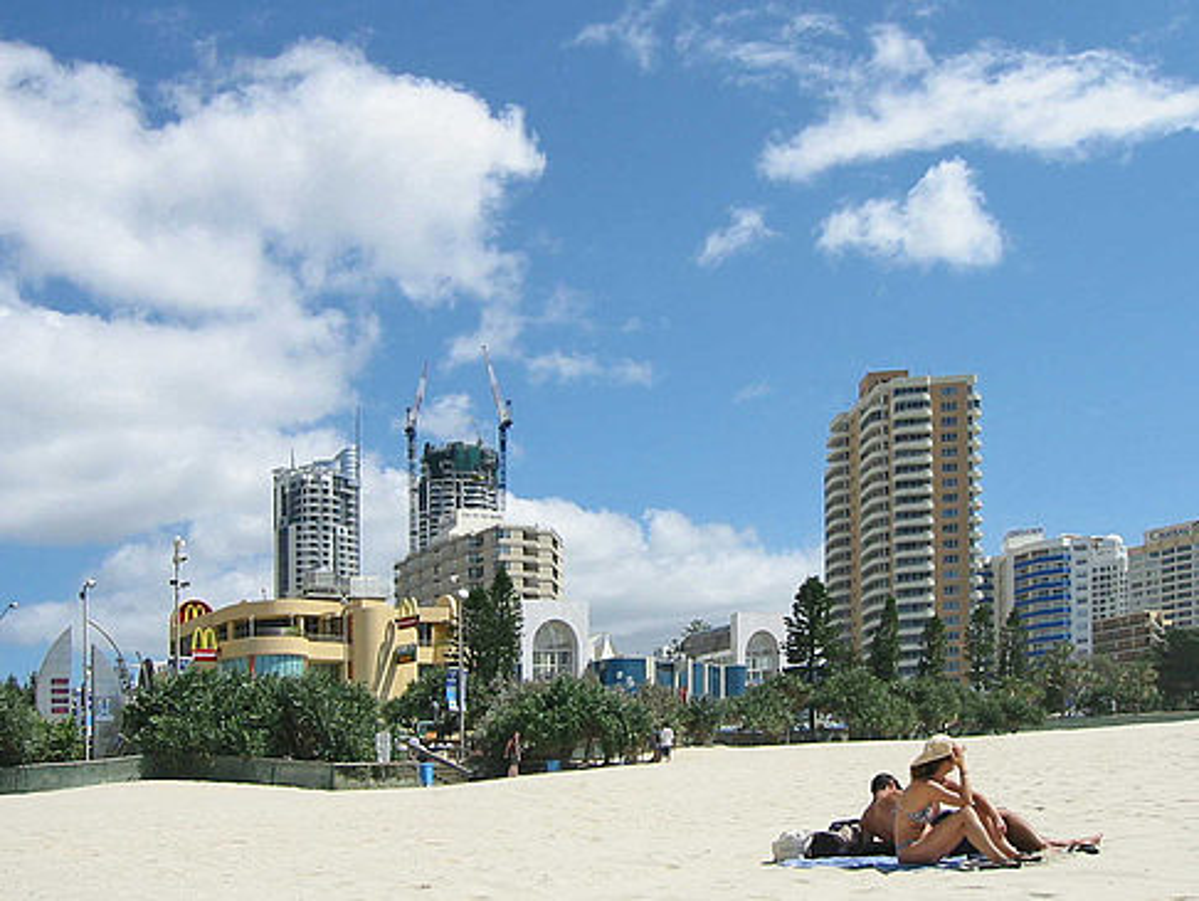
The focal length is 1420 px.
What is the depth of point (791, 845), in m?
10.273
